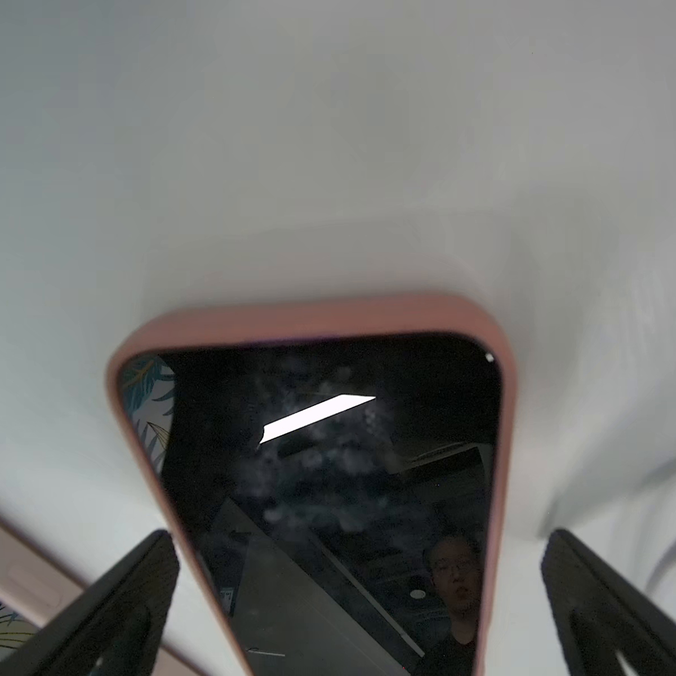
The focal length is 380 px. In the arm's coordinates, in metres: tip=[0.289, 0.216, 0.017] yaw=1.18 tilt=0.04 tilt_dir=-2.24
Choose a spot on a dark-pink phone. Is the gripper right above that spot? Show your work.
Dark-pink phone: at (328, 468)
Spot straight below the gripper: (360, 549)
Gap right in the picture ≈ -0.007 m
Gap up in the picture ≈ 0.026 m
Picture right, in the arm's axes = (cos(yaw), sin(yaw)) = (cos(1.18), sin(1.18)) = (0.381, 0.925)
Picture up, in the arm's axes = (-sin(yaw), cos(yaw)) = (-0.925, 0.381)
Move = gap right * picture right + gap up * picture up = -0.007 * (0.381, 0.925) + 0.026 * (-0.925, 0.381) = (-0.027, 0.003) m
New position = tip + move = (0.289, 0.216) + (-0.027, 0.003) = (0.262, 0.219) m
Distance to move = sqrt((-0.027)^2 + 0.003^2) = 0.027 m
Lined up (within 0.02 m)? 0.027 >= 0.02, so no
